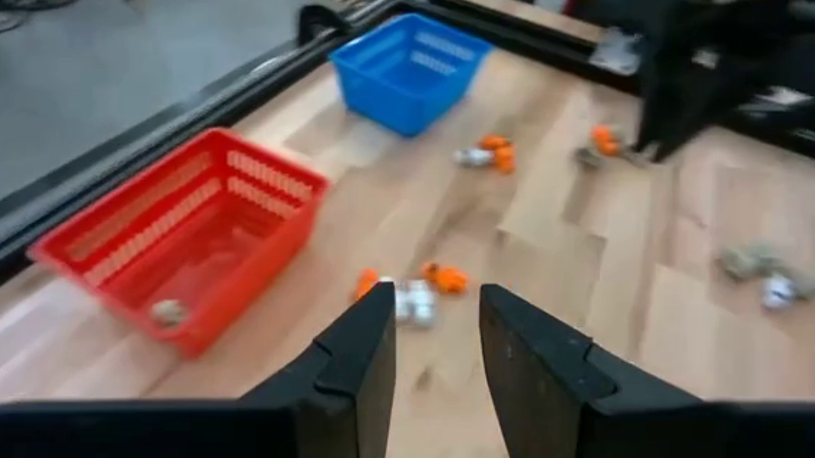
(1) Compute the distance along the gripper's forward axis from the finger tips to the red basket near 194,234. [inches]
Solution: 9 inches
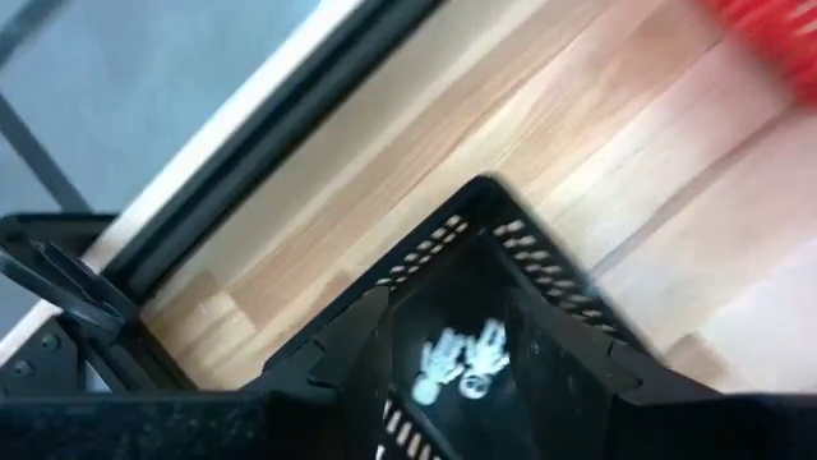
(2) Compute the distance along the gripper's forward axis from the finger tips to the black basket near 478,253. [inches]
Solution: 3 inches
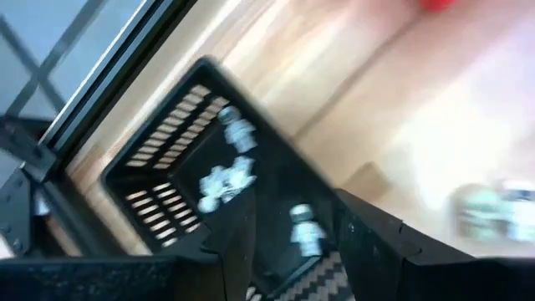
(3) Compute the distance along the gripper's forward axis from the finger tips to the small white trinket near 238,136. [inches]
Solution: 4 inches
